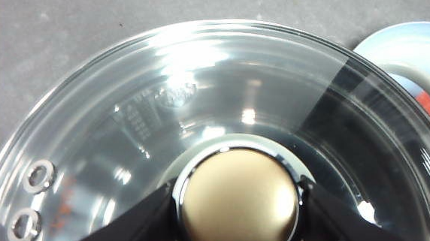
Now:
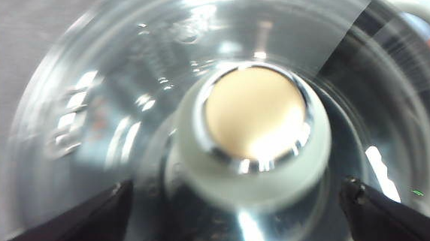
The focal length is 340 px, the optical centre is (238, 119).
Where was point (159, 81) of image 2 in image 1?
[141, 150]
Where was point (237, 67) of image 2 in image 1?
[218, 150]
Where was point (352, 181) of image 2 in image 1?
on the gripper
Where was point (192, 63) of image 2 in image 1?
[178, 128]
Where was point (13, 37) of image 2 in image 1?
out of view
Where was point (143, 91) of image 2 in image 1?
[127, 160]
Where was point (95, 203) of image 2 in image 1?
on the gripper
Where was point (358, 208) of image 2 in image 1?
on the gripper
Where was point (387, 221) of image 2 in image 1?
on the gripper
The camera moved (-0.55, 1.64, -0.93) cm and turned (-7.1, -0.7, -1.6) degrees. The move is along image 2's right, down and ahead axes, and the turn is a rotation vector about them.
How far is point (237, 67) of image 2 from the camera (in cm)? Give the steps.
In image 1: (218, 150)
Lens distortion: small
Corrected for the turn = (218, 150) rotated by (7.1, 0.7, 1.6) degrees = (222, 107)
Shift in y = 107 - 67 = 40 px
Pixels from centre = 107 - 119 = -12 px
Depth = (focal length * move down - pixels from centre * move ahead) / shift = (340 * 1.64 - (-12) * (-0.93)) / 40 = (557.6 - 11.16) / 40 = 546.44 / 40 = 13.7 cm
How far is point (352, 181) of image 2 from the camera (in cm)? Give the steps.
In image 1: it moves with the camera, so can't triangulate
Depth by eye ~ 12.4 cm
